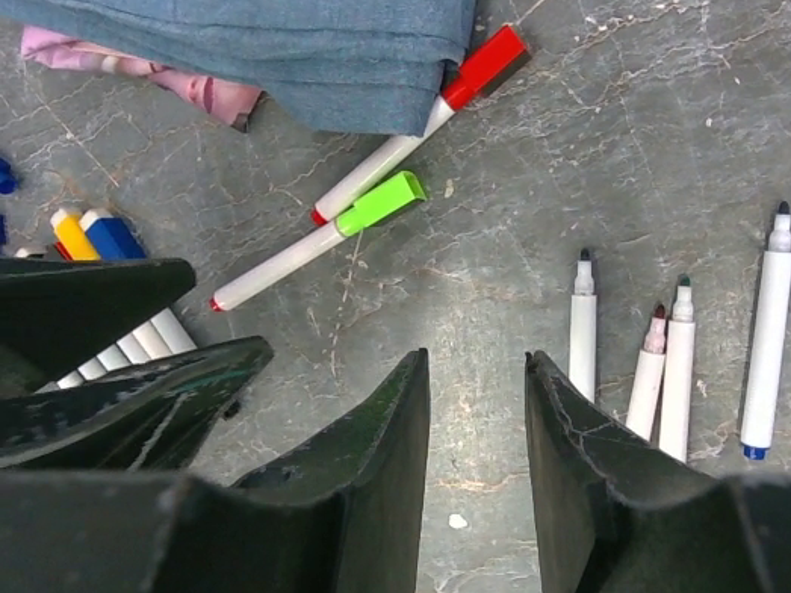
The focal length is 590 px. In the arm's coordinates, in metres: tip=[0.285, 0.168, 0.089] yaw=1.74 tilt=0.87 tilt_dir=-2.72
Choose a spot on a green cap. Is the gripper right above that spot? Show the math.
Green cap: pixel (401, 189)
Spot straight below the gripper: (536, 336)
Error right in the picture ≈ -0.047 m
Error up in the picture ≈ 0.055 m
Picture right, in the arm's axes = (cos(yaw), sin(yaw)) = (cos(1.74), sin(1.74)) = (-0.168, 0.986)
Picture up, in the arm's axes = (-sin(yaw), cos(yaw)) = (-0.986, -0.168)
Move = error right × picture right + error up × picture up = -0.047 × (-0.168, 0.986) + 0.055 × (-0.986, -0.168) = (-0.046, -0.056) m
New position = tip + move = (0.285, 0.168) + (-0.046, -0.056) = (0.239, 0.112) m
Length of the move = √((-0.046)² + (-0.056)²) = 0.072 m
Lined up (within 0.02 m)? 0.072 ≥ 0.02, so no
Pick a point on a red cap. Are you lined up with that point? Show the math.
Red cap: pixel (495, 56)
Spot straight below the gripper: (536, 336)
Error right in the picture ≈ -0.010 m
Error up in the picture ≈ 0.099 m
Picture right, in the arm's axes = (cos(yaw), sin(yaw)) = (cos(1.74), sin(1.74)) = (-0.168, 0.986)
Picture up, in the arm's axes = (-sin(yaw), cos(yaw)) = (-0.986, -0.168)
Move = error right × picture right + error up × picture up = -0.010 × (-0.168, 0.986) + 0.099 × (-0.986, -0.168) = (-0.096, -0.026) m
New position = tip + move = (0.285, 0.168) + (-0.096, -0.026) = (0.189, 0.142) m
Length of the move = √((-0.096)² + (-0.026)²) = 0.099 m
Lined up (within 0.02 m)? 0.099 ≥ 0.02, so no
